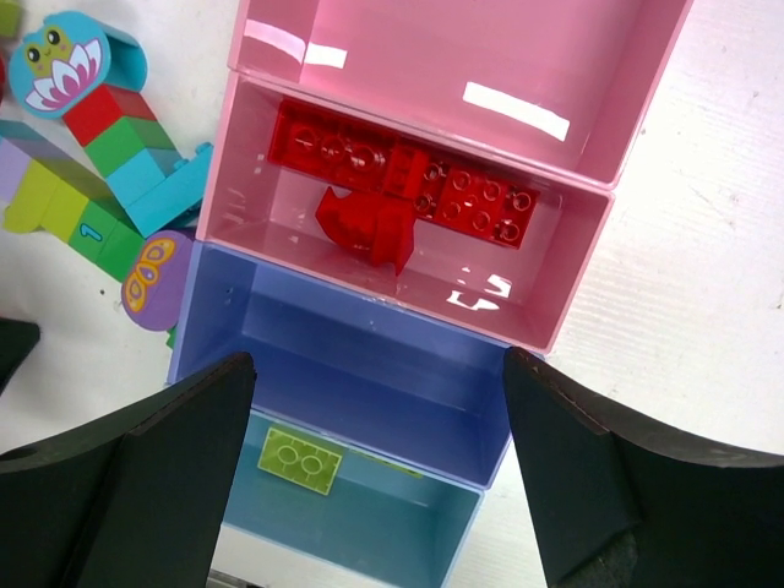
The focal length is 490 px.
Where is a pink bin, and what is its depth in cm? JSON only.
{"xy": [529, 88], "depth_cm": 24.9}
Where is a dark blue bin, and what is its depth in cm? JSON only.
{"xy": [390, 380], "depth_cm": 30.0}
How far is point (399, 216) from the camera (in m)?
0.243
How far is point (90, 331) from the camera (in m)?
0.321
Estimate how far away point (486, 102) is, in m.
0.254
